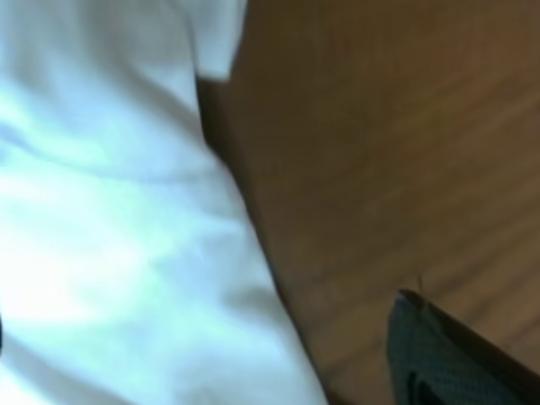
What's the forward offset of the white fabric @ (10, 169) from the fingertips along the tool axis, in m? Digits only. 0.090
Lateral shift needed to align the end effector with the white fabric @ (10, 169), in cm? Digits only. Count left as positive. 6.6
